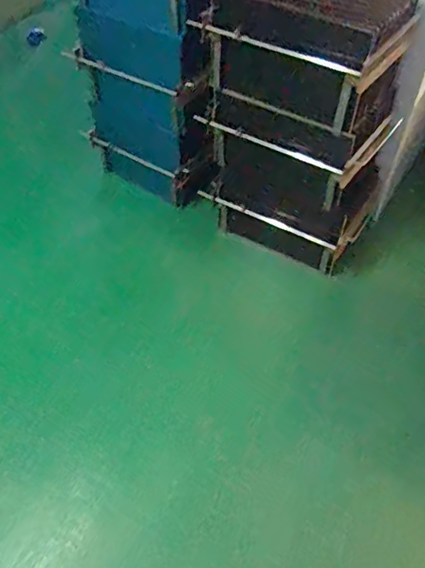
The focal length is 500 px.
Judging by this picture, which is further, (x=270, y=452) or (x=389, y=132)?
(x=389, y=132)

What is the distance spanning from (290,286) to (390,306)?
0.729 m

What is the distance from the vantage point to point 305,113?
5.616 ft

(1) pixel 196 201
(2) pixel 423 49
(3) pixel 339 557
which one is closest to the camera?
(3) pixel 339 557

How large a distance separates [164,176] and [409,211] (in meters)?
1.167

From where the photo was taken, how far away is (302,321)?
191.3cm

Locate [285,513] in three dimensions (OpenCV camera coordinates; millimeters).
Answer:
(200, 634, 1383)

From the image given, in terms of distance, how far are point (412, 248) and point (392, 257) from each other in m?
0.110

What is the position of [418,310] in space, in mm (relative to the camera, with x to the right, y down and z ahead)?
(947, 120, 2325)

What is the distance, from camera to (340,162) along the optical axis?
168.4 cm

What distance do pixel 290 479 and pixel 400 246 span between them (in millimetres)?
1400

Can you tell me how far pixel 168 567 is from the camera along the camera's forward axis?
134.4 cm

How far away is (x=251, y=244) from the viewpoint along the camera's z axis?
2055 mm

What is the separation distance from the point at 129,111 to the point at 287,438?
139.5cm

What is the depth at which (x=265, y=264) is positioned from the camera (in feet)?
6.654

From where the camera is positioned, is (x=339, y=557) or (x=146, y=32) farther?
(x=146, y=32)

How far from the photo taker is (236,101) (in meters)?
1.785

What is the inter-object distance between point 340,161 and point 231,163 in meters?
0.442

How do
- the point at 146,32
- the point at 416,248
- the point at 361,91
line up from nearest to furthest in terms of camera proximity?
the point at 361,91 < the point at 146,32 < the point at 416,248

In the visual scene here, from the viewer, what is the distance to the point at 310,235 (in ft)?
6.194

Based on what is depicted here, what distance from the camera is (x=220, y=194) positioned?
2.038 meters

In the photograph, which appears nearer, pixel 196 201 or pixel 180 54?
pixel 180 54

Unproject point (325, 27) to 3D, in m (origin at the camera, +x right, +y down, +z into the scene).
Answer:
(0.340, -0.768, 1.524)
